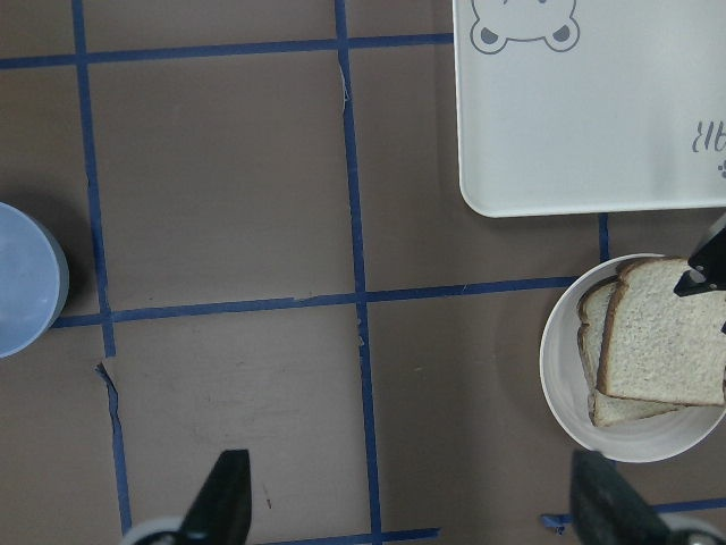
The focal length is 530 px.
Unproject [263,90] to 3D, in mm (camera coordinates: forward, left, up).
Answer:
(491, 95, 172)

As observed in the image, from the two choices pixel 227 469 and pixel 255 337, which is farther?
pixel 255 337

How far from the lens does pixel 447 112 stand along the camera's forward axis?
50.0 centimetres

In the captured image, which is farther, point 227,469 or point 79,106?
point 79,106

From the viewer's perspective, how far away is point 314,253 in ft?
1.646

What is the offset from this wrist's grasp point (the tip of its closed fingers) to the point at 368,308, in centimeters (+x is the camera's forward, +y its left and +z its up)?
(34.6, 1.0, 2.5)

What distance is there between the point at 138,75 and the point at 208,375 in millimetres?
286

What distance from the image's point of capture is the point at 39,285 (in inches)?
19.11

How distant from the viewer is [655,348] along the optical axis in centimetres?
48.7

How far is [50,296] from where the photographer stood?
19.01 inches

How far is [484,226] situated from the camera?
19.99 inches

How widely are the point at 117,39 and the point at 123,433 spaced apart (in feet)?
1.208

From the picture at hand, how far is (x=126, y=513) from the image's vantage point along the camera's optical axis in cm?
50.6

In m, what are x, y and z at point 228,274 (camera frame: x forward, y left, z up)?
(0.499, 0.130, 0.000)

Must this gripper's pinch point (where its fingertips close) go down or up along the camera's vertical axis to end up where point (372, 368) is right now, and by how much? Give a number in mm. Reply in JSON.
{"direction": "down", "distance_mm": 33}

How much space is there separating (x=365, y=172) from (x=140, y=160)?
0.690 ft

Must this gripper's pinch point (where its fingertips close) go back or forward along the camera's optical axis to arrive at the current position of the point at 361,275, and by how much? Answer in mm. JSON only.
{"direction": "forward", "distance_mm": 344}

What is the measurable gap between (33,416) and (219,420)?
174 millimetres

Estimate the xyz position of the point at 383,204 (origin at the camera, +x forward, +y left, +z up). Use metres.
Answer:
(0.502, -0.017, 0.067)

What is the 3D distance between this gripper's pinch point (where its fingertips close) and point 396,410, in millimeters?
361

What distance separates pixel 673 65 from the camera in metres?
0.507

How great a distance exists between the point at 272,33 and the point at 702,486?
61.8 centimetres

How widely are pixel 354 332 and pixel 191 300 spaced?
6.21 inches

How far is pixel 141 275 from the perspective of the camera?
0.495 meters
